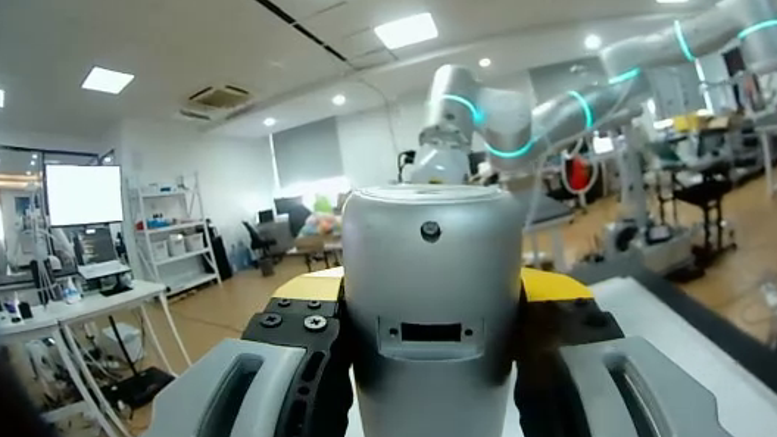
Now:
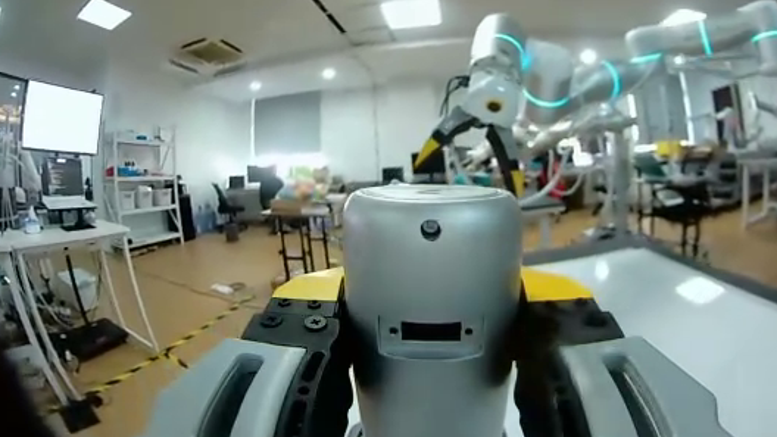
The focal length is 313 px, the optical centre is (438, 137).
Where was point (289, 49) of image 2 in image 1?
[294, 83]
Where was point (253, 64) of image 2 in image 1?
[262, 102]
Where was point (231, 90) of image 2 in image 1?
[246, 129]
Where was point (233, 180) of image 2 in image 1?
[262, 214]
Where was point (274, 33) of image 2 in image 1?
[276, 71]
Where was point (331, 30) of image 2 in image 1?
[331, 59]
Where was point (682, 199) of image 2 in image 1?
[702, 177]
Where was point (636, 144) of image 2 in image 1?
[654, 121]
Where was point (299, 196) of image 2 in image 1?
[321, 231]
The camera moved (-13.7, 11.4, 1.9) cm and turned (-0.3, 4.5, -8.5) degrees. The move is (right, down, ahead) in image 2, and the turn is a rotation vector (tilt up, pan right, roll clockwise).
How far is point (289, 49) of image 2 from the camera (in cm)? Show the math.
In image 1: (294, 83)
Lens distortion: too large to triangulate
Depth by eye ≈ 372.7 cm
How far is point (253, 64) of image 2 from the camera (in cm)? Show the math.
In image 1: (262, 102)
Lens distortion: too large to triangulate
Depth by eye ≈ 392.0 cm
